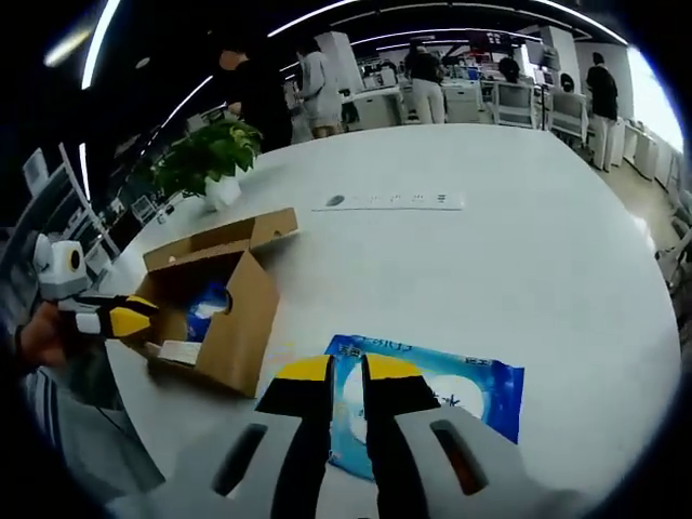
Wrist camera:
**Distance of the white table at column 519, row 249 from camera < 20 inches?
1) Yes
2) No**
1

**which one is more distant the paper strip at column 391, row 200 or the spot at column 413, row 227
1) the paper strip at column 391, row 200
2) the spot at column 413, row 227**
1

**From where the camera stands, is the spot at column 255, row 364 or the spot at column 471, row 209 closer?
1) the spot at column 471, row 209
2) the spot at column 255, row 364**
2

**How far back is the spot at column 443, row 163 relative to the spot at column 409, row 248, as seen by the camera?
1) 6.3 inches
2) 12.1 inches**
1

